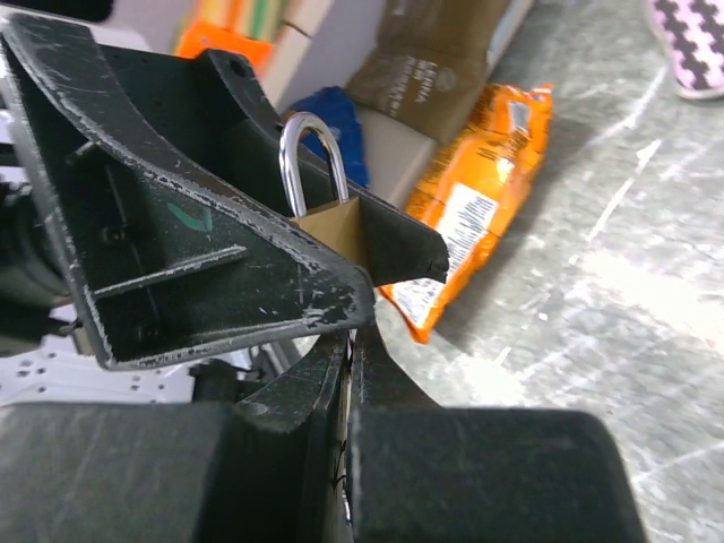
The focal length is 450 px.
Seen from the camera, the spot at 156,384 lies at a depth of 51.4 centimetres.
Seen from the camera, the spot at 264,269 lies at a depth of 11.2 centimetres.
Seen from the camera, the spot at 562,300 lies at a depth of 38.8 centimetres.
Seen from the camera, the spot at 224,167 lies at a depth of 17.0 centimetres.
Seen from the camera, the spot at 583,51 lies at a depth of 44.9 centimetres.
